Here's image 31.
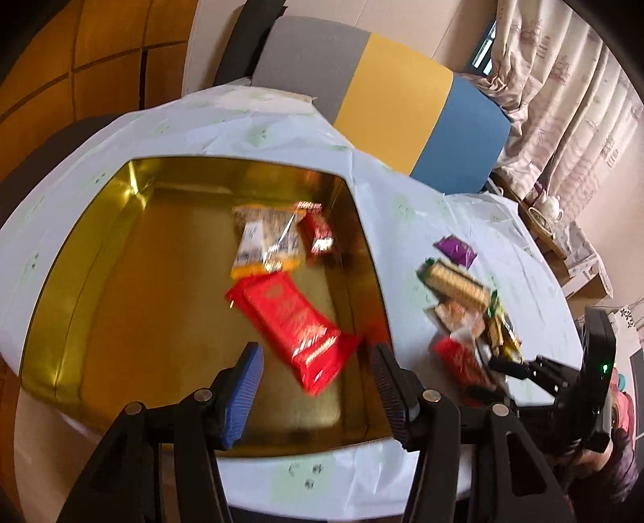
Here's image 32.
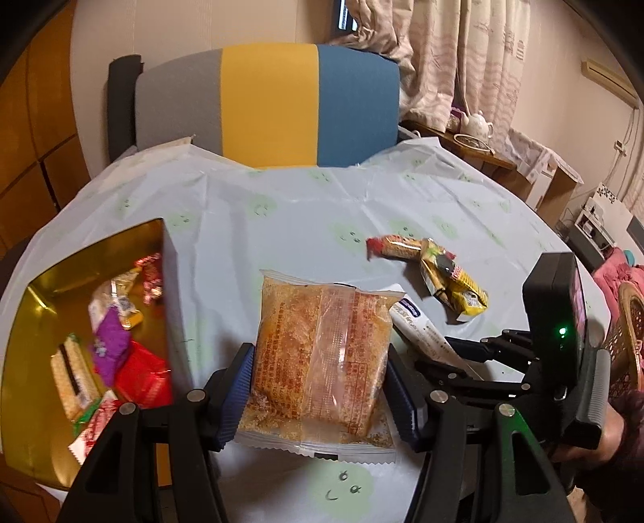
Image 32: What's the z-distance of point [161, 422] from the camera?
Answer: 62mm from the camera.
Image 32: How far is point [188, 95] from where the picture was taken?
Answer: It's roughly 652mm from the lens.
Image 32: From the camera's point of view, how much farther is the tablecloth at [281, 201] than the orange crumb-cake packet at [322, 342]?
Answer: The tablecloth at [281, 201] is 269mm farther back.
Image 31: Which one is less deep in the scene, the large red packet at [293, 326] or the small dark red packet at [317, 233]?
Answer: The large red packet is nearer the lens.
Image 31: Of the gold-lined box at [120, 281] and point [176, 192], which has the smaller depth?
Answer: The gold-lined box at [120, 281] is nearer.
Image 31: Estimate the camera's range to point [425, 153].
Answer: Roughly 871mm from the viewpoint.
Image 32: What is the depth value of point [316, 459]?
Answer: 151mm or so.
